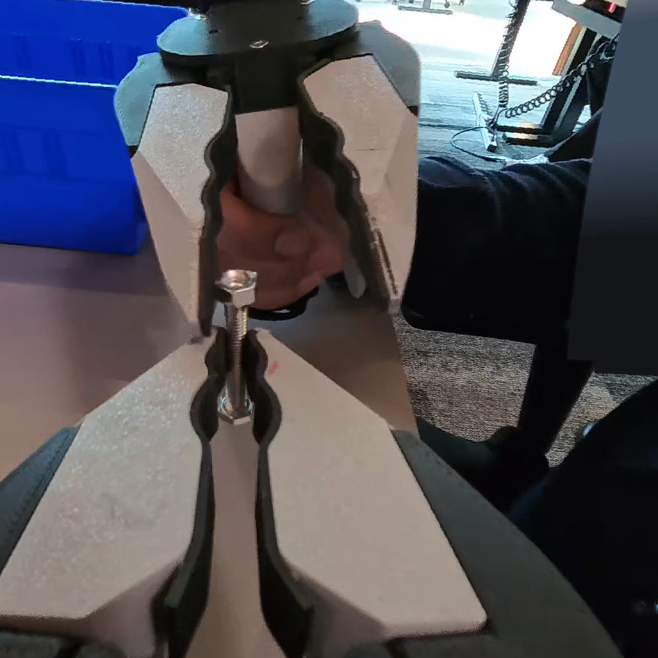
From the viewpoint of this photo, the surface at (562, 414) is 56 centimetres away.
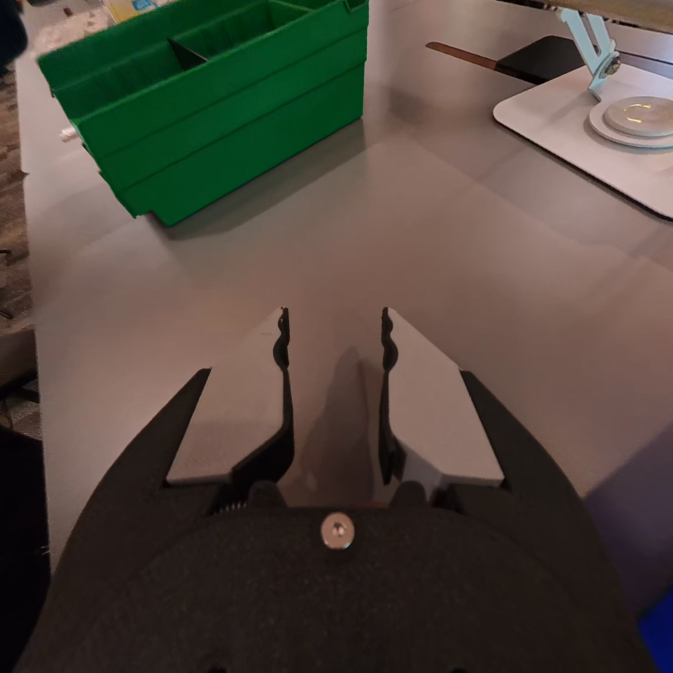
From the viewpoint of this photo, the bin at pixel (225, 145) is 27 centimetres away.
